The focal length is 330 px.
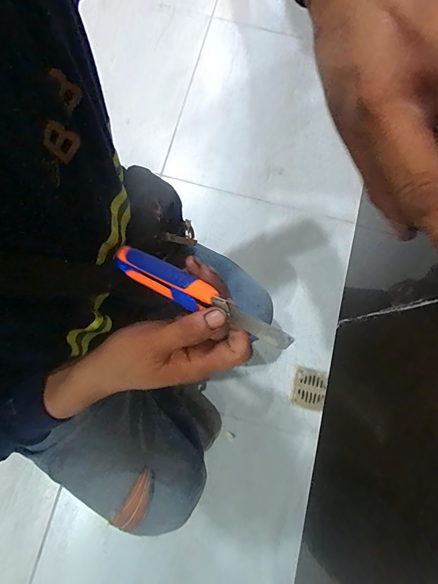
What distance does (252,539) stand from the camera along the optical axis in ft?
2.644

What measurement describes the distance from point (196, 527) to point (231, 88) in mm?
1303

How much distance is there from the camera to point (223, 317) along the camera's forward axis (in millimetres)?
250

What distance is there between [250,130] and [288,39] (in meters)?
0.358

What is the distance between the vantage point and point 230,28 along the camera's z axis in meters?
1.095

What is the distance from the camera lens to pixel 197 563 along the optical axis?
0.779 m

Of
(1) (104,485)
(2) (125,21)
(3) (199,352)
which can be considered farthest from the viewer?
(2) (125,21)

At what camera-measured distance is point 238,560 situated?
2.561 feet

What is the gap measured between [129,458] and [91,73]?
38.9cm

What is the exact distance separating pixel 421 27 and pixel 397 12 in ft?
0.055

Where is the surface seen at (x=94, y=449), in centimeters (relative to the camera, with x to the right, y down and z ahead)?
(-14.0, 17.8, 36.8)

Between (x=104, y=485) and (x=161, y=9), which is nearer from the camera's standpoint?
(x=104, y=485)

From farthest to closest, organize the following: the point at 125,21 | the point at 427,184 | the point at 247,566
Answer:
the point at 125,21 → the point at 247,566 → the point at 427,184

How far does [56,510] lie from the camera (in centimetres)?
81.8

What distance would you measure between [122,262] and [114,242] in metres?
0.049

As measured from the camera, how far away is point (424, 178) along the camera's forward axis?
0.123 m

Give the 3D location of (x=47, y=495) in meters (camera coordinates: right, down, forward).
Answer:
(-0.439, 0.523, 0.837)

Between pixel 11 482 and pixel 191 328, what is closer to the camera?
pixel 191 328

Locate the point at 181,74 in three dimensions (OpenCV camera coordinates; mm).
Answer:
(-126, -725, 1088)

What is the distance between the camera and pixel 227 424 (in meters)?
0.841

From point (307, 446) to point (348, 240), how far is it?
578 millimetres

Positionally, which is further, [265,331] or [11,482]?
[11,482]

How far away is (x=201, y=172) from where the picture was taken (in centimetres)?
99.8
